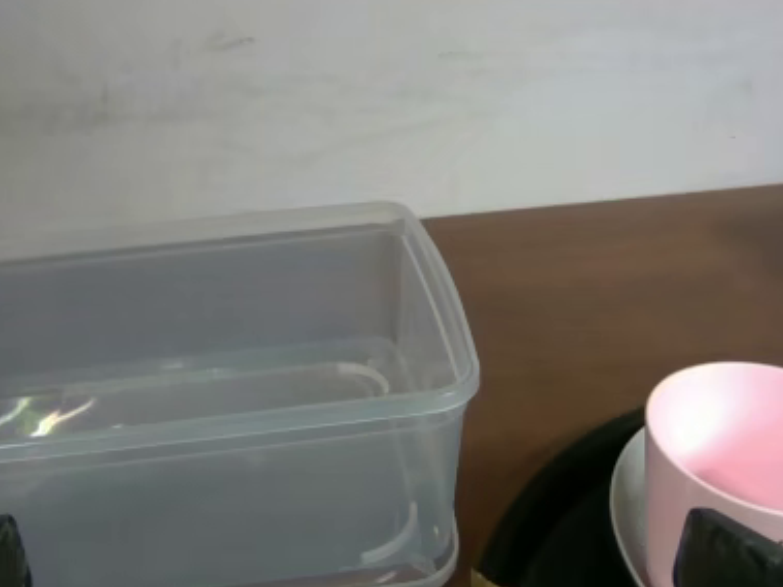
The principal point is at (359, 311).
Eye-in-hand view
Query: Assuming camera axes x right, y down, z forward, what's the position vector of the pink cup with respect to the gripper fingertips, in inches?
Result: [6.2, 0.7, 6.1]
